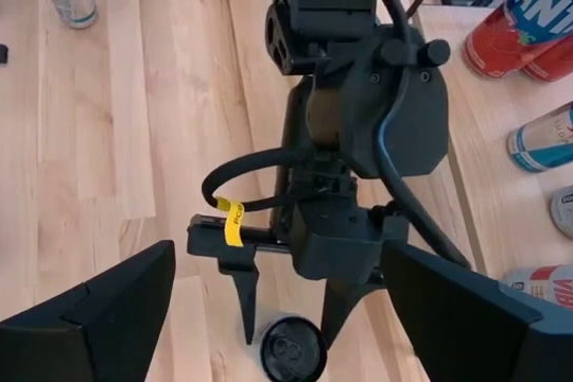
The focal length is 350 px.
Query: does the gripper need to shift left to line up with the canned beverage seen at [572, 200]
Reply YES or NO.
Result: NO
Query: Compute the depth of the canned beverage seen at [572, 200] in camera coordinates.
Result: approximately 0.333 meters
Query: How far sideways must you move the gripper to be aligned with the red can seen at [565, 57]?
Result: right: 0.321 meters
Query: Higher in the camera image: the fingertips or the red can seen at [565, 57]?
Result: the red can seen at [565, 57]
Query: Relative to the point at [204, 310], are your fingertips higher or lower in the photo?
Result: higher
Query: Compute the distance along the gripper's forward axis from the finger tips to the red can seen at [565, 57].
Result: approximately 0.290 meters
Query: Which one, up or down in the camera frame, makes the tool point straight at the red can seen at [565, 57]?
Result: up
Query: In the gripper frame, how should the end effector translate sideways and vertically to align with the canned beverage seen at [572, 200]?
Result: right: 0.306 meters, then down: 0.068 meters
